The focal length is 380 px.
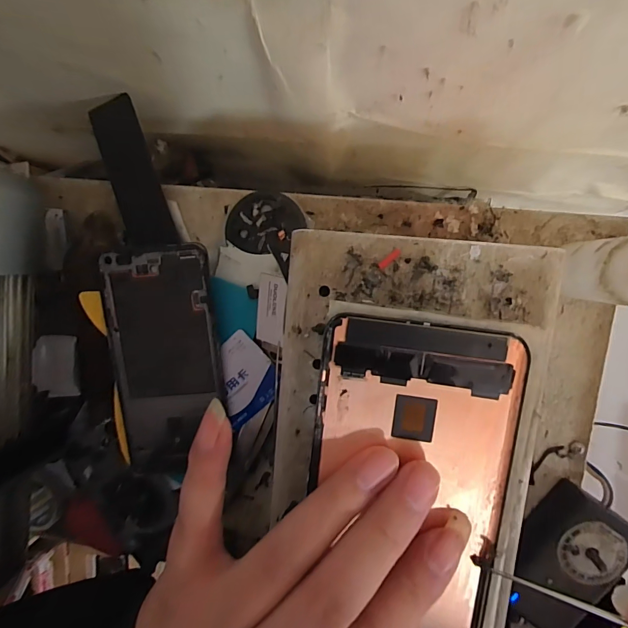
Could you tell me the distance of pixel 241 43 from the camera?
0.202 m

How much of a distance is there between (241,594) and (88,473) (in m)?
0.232

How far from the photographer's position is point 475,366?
0.142 metres

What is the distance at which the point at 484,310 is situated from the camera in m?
0.192

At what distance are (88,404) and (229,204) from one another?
188 mm

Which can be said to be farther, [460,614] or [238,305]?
[238,305]

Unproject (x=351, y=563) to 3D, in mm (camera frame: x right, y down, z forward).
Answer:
(13, 84, 130)

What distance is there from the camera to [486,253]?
0.188 m

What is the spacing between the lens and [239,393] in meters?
0.278

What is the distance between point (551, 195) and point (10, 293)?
499 mm

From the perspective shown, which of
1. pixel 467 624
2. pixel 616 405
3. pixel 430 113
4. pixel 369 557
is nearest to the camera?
pixel 369 557

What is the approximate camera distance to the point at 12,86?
0.967 feet

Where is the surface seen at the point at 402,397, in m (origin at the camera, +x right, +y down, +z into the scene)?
(0.034, 0.032, 0.147)

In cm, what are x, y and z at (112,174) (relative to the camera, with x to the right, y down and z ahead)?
(-14.7, -10.2, 28.1)

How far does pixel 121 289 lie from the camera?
0.261m

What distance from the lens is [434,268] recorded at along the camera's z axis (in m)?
0.192

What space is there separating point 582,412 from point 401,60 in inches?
9.92

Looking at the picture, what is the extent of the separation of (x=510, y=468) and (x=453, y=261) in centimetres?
9.6

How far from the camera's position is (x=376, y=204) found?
26.6 cm

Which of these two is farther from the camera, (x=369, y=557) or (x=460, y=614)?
(x=460, y=614)

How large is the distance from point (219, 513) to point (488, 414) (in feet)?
0.362

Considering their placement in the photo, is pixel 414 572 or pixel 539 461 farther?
pixel 539 461

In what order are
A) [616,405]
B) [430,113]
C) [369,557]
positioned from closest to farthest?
[369,557], [430,113], [616,405]
